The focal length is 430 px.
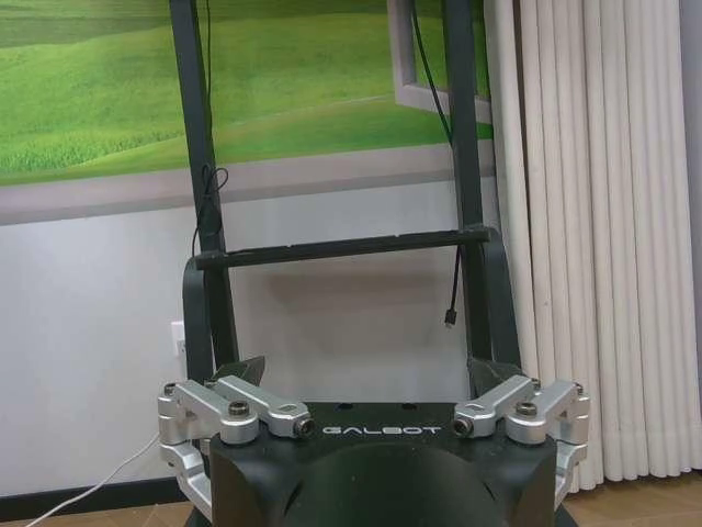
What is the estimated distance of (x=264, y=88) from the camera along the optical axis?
93.7 cm

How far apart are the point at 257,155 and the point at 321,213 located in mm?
192

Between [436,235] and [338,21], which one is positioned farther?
[338,21]

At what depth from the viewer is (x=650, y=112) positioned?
2.720ft

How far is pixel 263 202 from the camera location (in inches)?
37.90

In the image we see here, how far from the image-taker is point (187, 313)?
2.393ft

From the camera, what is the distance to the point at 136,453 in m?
1.007

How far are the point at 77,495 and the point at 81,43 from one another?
40.30 inches

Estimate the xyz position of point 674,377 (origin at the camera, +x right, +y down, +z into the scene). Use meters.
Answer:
(0.680, 0.227, 0.881)

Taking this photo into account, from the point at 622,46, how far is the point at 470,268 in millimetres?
514

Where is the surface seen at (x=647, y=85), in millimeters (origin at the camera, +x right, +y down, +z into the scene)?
(586, -353, 824)

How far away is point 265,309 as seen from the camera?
3.240 feet

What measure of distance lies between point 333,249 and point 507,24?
1.840ft

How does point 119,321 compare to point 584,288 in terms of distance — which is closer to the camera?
point 584,288

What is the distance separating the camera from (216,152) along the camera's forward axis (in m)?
0.946

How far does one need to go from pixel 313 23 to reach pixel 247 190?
0.390m

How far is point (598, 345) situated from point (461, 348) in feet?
0.937

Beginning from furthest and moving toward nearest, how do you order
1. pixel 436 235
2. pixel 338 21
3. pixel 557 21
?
pixel 338 21, pixel 557 21, pixel 436 235

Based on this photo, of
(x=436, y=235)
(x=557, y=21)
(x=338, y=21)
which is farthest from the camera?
(x=338, y=21)

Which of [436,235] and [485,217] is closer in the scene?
[436,235]

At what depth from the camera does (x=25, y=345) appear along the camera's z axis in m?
0.970

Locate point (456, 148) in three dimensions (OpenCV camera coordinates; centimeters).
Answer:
(21.7, -23.0, 83.3)

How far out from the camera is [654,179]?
842 mm
